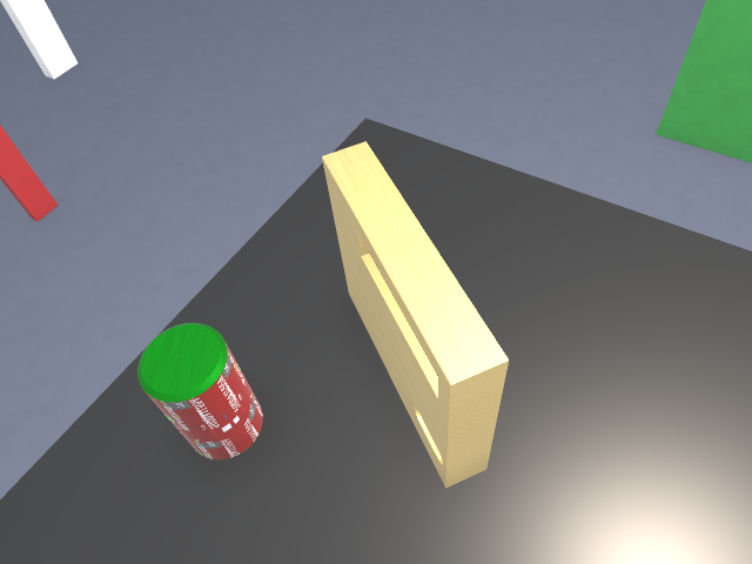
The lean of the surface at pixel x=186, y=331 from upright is 89°.
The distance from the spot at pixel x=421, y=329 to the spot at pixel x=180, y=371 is 184 mm.
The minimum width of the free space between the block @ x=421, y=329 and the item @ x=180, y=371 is 118 mm.
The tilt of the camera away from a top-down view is 37°.
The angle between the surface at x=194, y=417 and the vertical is 0°.
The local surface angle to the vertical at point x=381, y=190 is 90°.
